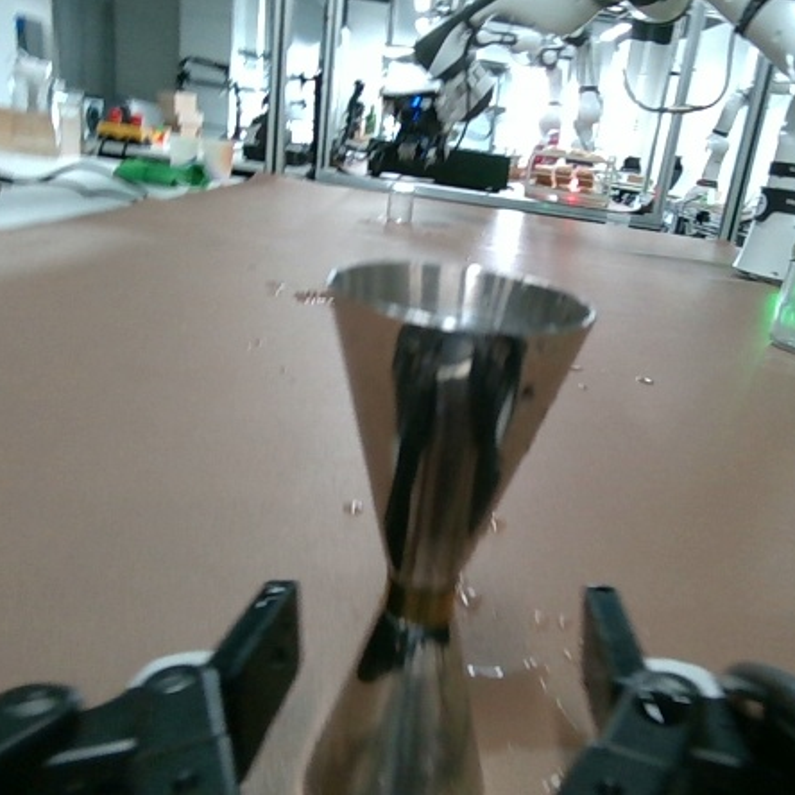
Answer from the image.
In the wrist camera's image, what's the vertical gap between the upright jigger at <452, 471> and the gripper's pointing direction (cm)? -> 4.9 cm up.
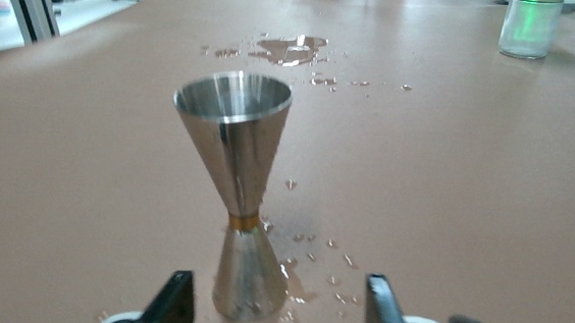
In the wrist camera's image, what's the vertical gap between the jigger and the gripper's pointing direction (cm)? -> 4.3 cm up.
